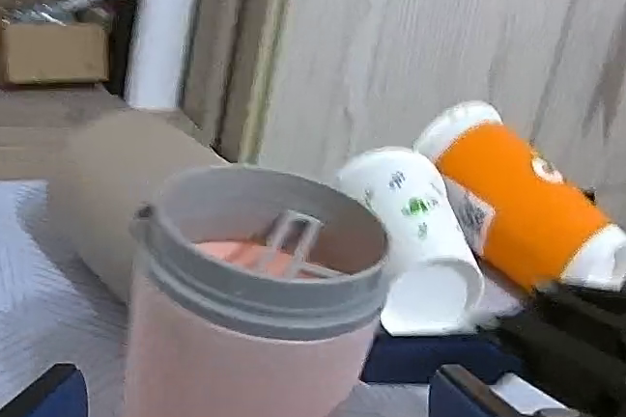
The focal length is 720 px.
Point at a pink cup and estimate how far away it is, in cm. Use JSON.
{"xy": [249, 343], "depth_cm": 15.4}
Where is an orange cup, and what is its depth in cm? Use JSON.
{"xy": [528, 220], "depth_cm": 38.4}
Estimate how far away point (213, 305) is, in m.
0.15
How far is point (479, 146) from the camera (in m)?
0.42
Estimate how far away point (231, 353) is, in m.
0.16
